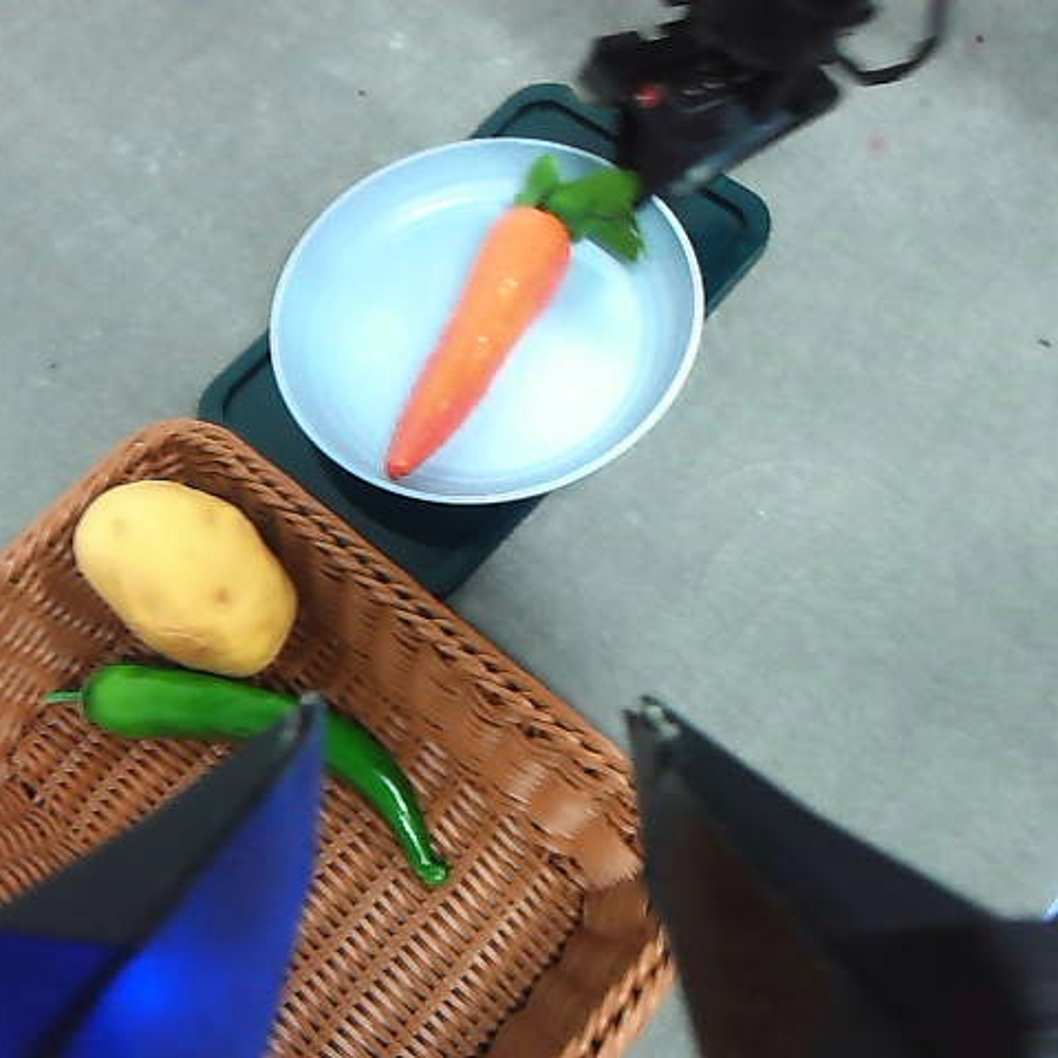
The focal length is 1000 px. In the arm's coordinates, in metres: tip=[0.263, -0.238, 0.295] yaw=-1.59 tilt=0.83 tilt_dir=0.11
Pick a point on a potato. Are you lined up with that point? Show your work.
Potato: at (186, 578)
Going straight down, the gripper lands at: (582, 924)
Gap right in the image: about -0.139 m
Gap up in the image: about 0.117 m
Image right, in the arm's axes = (cos(yaw), sin(yaw)) = (cos(-1.59), sin(-1.59)) = (-0.019, -1.000)
Image up, in the arm's axes = (-sin(yaw), cos(yaw)) = (1.000, -0.019)
Move = gap right * image right + gap up * image up = -0.139 * (-0.019, -1.000) + 0.117 * (1.000, -0.019) = (0.120, 0.137) m
New position = tip + move = (0.263, -0.238) + (0.120, 0.137) = (0.383, -0.101) m
Length of the move = sqrt(0.120^2 + 0.137^2) = 0.182 m
Lined up (within 0.02 m)? 0.182 >= 0.02, so no
